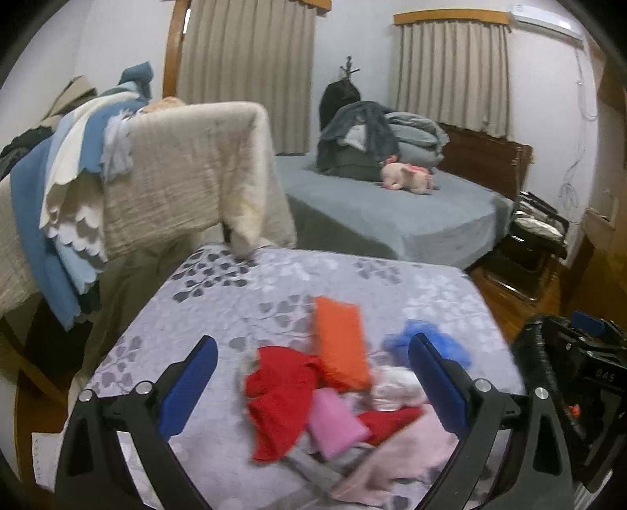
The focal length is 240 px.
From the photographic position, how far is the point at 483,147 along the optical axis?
5.543ft

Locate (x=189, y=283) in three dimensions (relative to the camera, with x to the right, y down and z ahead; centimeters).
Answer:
(-20.9, 2.6, 36.6)

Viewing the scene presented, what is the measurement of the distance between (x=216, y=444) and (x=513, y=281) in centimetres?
188.9

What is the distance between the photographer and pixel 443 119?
1929 mm

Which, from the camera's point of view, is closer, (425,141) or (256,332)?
(256,332)

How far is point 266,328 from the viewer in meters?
0.302

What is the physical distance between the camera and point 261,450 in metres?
0.140

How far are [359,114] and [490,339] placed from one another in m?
1.396

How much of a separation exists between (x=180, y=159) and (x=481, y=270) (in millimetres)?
1789

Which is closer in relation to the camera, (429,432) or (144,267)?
(429,432)

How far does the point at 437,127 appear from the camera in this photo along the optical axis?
3.841 ft

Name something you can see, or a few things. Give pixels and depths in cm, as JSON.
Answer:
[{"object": "counter", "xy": [243, 283], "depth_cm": 37.9}, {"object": "pale pink cloth", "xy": [407, 451], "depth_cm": 11.8}, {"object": "blue plastic wad", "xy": [426, 345], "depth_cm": 9.6}, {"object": "crumpled red cloth", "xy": [280, 392], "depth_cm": 18.1}]

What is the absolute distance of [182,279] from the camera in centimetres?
37.3

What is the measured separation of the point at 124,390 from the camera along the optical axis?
18.6cm

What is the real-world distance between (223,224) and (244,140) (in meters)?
0.189

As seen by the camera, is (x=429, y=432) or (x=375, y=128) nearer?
(x=429, y=432)

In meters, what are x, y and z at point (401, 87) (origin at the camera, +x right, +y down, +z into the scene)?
(1.059, -2.153, 2.122)

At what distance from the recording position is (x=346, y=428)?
0.152m
